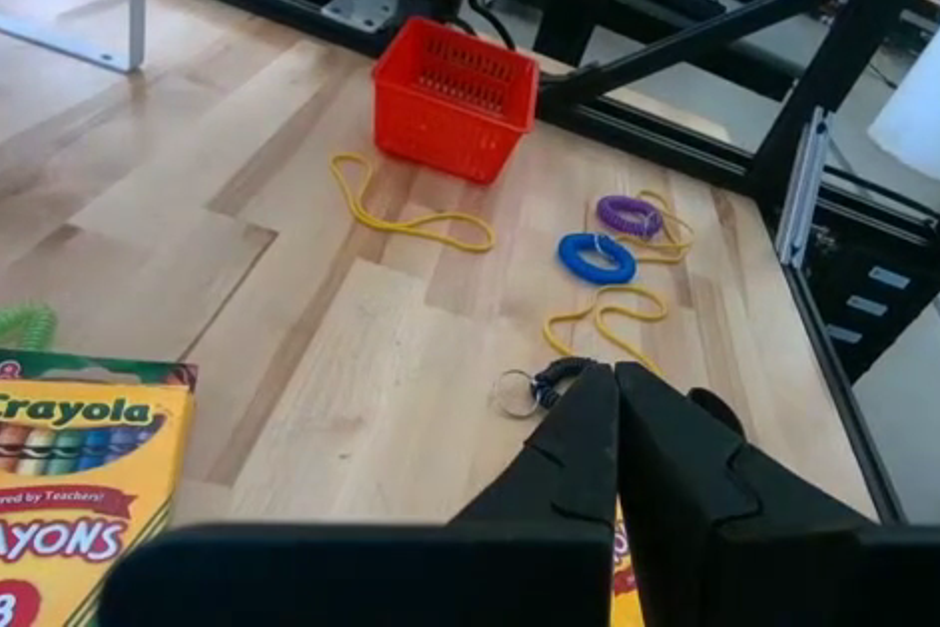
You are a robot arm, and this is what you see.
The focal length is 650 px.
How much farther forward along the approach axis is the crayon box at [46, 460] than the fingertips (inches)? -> 3.2 in.
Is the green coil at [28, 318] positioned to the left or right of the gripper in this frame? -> Left.
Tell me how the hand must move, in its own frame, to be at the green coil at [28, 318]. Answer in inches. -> 8.9 in left, 2.0 in down, 5.5 in forward.
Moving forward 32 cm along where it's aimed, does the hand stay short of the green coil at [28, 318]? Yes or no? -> No.
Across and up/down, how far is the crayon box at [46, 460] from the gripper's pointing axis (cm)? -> 17.8 cm left, 7.4 cm down.
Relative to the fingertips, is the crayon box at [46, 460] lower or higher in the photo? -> Lower.
